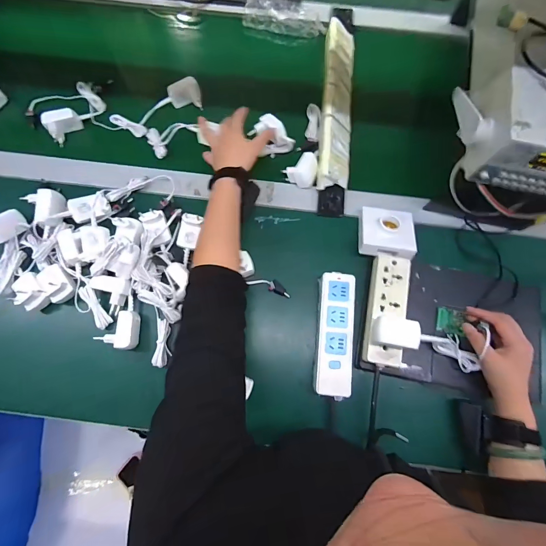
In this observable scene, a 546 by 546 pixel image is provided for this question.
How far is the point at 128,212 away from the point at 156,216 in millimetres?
78

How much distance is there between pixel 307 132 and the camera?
24.42 inches

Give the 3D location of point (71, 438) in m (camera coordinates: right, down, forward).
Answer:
(-0.560, 0.459, 0.863)

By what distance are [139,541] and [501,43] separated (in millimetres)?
751

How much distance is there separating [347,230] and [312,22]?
1.536 feet

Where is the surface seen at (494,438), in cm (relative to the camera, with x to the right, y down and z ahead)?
(31.3, 23.3, 43.9)

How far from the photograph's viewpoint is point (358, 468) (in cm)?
44.0

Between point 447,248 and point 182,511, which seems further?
point 447,248

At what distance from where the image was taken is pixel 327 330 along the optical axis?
1.621 ft

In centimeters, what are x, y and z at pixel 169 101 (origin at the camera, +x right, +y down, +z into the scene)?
(-20.5, -33.7, 61.4)

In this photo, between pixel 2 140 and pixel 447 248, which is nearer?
pixel 447 248

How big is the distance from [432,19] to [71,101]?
2.563ft

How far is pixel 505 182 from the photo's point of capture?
0.438 meters

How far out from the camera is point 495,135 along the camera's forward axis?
39.3 cm

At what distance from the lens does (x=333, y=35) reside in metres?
0.612

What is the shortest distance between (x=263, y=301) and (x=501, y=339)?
1.176 feet

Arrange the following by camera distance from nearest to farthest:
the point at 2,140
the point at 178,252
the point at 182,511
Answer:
the point at 182,511 → the point at 178,252 → the point at 2,140

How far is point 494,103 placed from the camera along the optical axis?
0.420 meters

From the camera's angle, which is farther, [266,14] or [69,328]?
[266,14]

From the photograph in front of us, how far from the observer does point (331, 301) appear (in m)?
0.505

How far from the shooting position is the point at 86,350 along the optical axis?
60.9cm

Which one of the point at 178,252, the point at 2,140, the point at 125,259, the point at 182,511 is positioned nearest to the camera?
the point at 182,511

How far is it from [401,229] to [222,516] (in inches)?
18.14
